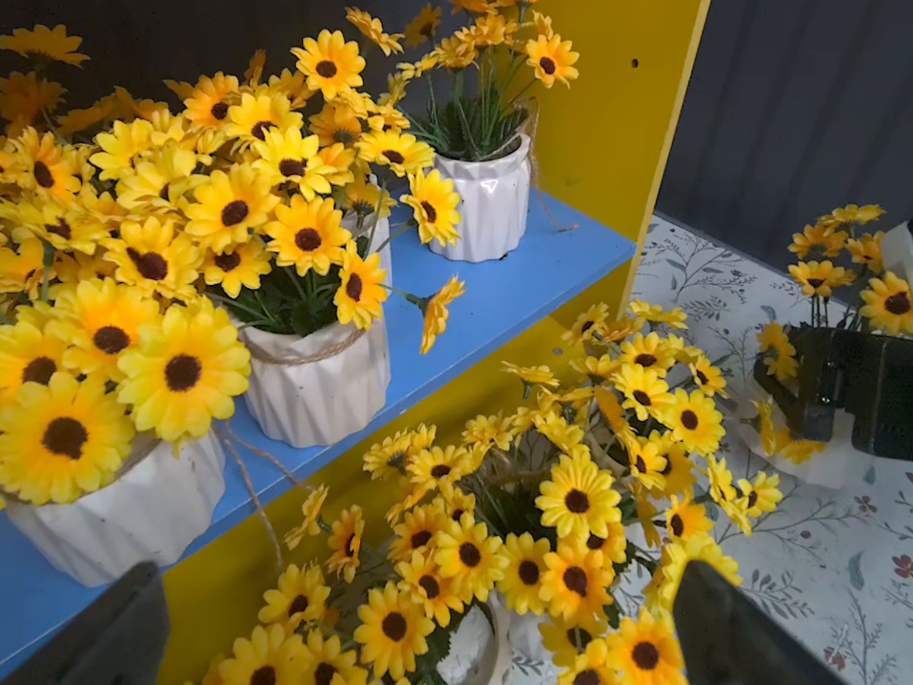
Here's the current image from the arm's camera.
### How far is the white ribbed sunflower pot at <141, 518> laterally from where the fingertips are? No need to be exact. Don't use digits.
Left by one hundred twenty-two millimetres.

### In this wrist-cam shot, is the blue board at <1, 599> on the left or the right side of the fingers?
Left.

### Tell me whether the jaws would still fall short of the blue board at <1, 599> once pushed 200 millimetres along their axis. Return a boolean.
False

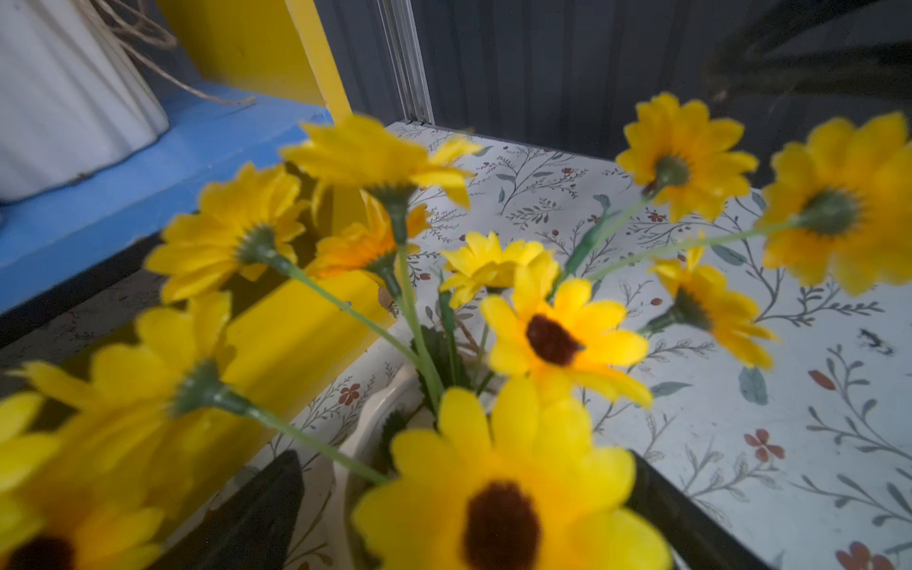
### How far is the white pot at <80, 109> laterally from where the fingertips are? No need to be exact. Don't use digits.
Left by one hundred forty-three millimetres.

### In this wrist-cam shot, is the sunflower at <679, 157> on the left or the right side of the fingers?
Right.

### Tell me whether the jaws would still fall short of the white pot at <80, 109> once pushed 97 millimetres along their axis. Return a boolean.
False

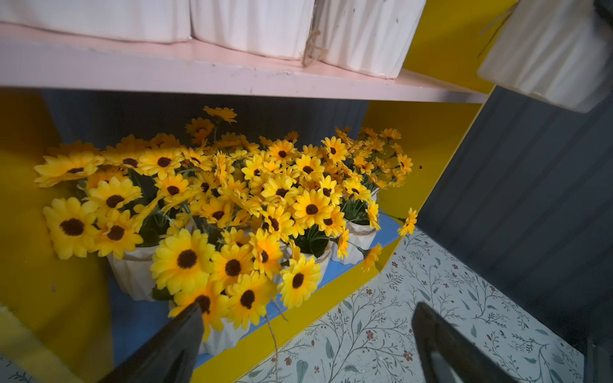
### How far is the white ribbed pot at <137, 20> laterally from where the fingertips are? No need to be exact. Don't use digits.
Left by sixty-seven millimetres.

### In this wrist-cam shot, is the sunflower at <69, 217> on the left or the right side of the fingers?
Left.

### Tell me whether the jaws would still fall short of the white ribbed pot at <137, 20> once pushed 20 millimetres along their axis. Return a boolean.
True

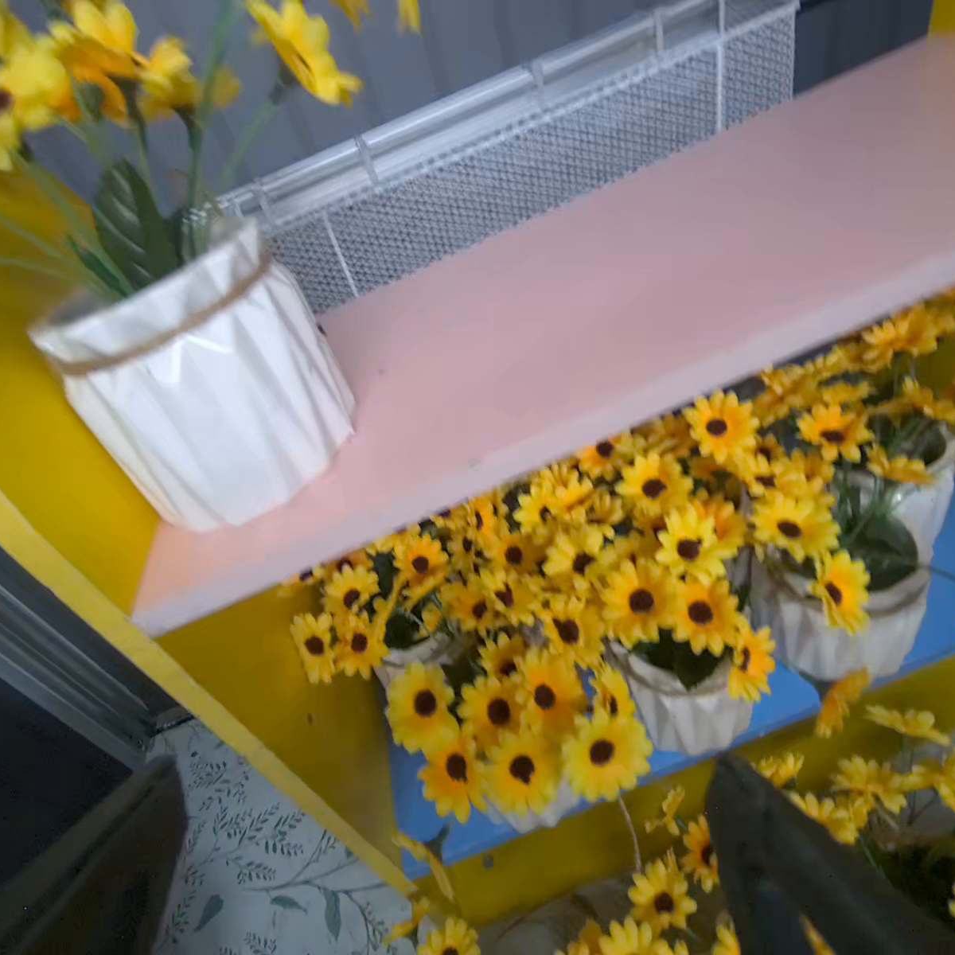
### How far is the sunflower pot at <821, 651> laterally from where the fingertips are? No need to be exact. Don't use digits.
Right by two hundred twenty-eight millimetres.

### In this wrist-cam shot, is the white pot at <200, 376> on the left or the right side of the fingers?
Left.

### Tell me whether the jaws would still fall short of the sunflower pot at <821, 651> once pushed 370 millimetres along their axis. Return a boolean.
False

